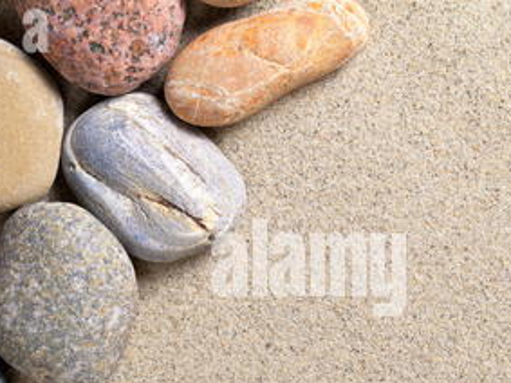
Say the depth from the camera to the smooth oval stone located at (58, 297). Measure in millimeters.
288 mm

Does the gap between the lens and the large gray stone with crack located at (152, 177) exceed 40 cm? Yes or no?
no

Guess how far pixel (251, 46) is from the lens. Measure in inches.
11.6 in

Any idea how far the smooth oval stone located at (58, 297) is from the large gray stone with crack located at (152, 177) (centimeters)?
3.8 cm

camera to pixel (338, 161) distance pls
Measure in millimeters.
309 mm

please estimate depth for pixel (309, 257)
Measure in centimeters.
31.0 cm

